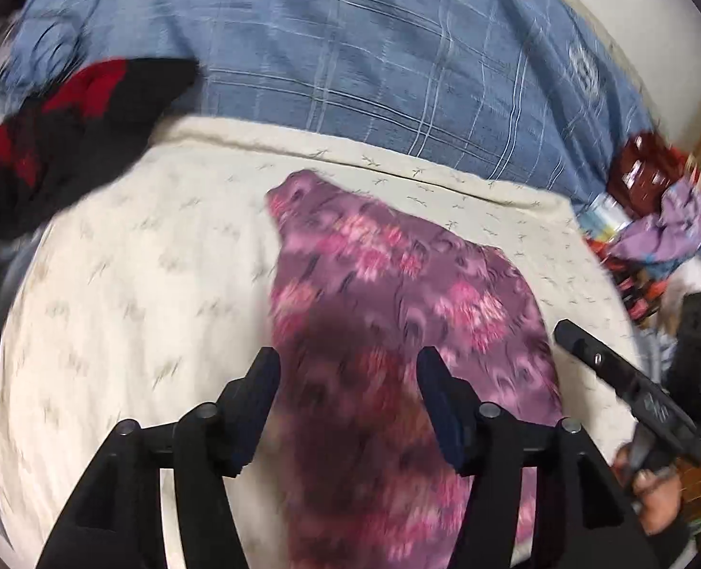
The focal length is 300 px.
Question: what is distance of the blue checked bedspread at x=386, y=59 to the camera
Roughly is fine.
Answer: 30cm.

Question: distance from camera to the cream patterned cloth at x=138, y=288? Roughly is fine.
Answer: 16cm.

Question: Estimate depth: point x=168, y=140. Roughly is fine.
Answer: 27cm.

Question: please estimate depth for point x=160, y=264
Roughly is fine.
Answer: 17cm.

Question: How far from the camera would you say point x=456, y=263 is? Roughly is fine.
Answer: 21cm.

